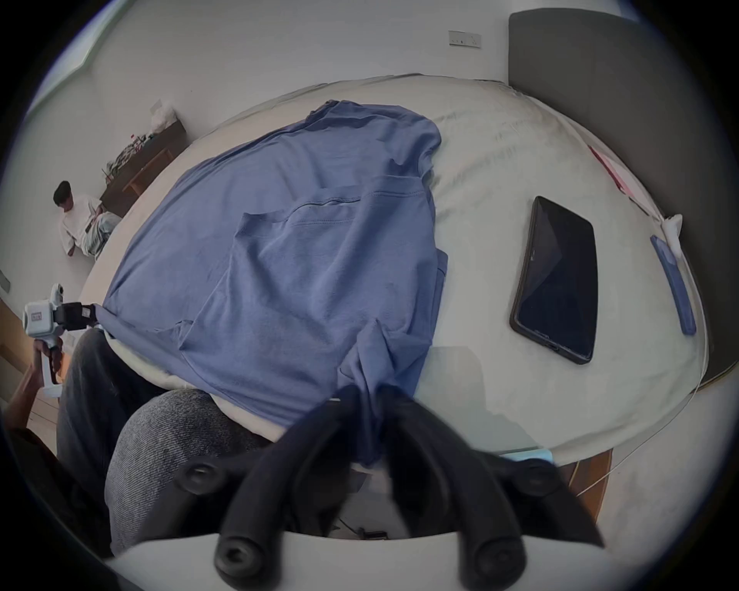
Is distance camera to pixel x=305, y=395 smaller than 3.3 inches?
no

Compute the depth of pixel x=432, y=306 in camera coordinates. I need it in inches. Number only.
5.6

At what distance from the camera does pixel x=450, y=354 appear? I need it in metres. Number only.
0.131

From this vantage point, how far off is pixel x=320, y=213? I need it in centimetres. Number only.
18.2

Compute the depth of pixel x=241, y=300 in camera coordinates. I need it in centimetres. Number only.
15.3

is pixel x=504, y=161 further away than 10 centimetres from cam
yes

